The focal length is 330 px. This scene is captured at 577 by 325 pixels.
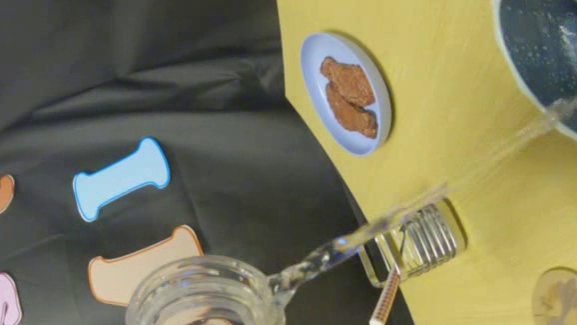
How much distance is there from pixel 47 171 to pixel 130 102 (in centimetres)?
38.7

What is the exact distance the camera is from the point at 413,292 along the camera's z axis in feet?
1.497

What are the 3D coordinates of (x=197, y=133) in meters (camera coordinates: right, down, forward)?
(-0.239, -0.095, 0.860)

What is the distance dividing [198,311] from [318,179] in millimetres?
682

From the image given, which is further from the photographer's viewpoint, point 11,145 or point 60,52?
point 11,145

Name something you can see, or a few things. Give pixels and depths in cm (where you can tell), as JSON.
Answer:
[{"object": "round brownish coaster", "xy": [564, 308]}, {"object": "pale blue plate", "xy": [346, 92], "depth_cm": 44.0}, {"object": "thin clear stream", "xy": [417, 201]}, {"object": "dark cup", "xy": [570, 63]}]

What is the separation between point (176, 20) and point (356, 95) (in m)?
0.682

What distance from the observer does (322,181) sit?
0.756 meters

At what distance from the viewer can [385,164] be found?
1.473ft

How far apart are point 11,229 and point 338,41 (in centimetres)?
109.8

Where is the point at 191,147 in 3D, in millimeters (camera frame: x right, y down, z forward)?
(-254, -52, 849)

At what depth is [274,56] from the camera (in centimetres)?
93.9

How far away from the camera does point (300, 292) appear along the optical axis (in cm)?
62.3

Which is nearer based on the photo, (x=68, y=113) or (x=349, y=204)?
(x=349, y=204)

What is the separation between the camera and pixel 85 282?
2.149ft

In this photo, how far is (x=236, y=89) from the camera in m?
0.930

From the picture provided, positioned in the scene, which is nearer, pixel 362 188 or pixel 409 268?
pixel 409 268

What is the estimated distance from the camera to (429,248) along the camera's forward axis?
1.016 ft
